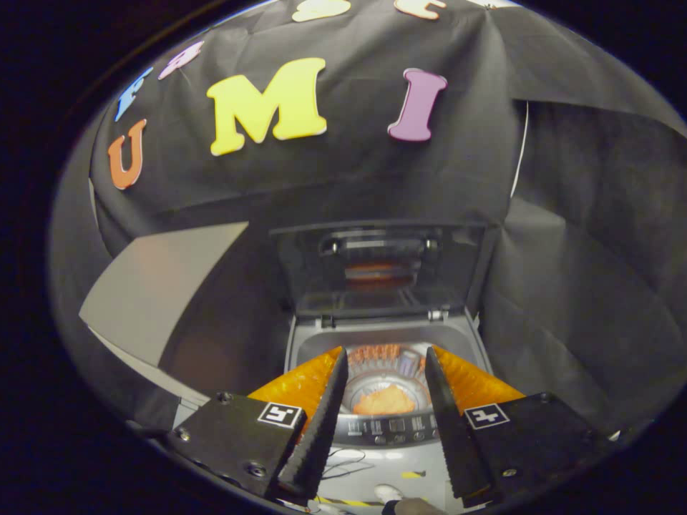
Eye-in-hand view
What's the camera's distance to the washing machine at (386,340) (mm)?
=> about 434 millimetres
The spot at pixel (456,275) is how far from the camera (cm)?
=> about 36.8 centimetres
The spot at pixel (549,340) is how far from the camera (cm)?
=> about 44.9 centimetres
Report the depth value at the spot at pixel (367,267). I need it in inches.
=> about 14.6 inches
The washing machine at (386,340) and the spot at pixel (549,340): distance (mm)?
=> about 547 millimetres
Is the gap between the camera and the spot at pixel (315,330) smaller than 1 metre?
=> yes
